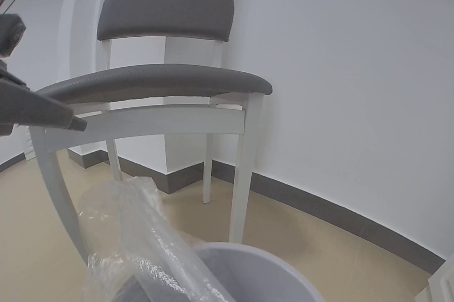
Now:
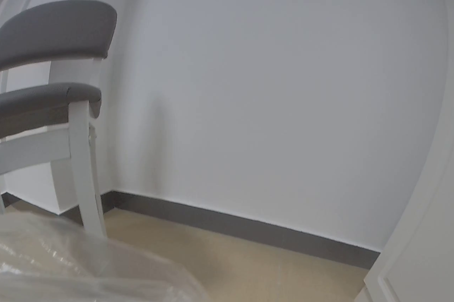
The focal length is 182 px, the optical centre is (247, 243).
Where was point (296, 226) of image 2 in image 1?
[377, 220]
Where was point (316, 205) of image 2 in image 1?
[399, 204]
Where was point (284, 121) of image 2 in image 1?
[384, 123]
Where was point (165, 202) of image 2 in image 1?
[261, 177]
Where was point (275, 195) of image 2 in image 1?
[364, 188]
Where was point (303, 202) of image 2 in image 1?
[388, 199]
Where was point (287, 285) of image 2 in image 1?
[362, 270]
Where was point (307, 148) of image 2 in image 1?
[401, 151]
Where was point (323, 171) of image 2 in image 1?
[411, 175]
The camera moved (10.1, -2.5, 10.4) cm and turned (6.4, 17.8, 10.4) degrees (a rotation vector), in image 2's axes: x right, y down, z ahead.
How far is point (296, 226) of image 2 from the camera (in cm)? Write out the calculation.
Match in image 1: (377, 220)
Lens distortion: too large to triangulate
Depth by eye ≈ 66.6 cm
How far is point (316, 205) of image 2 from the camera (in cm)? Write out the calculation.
Match in image 1: (399, 204)
Lens distortion: too large to triangulate
Depth by eye ≈ 61.2 cm
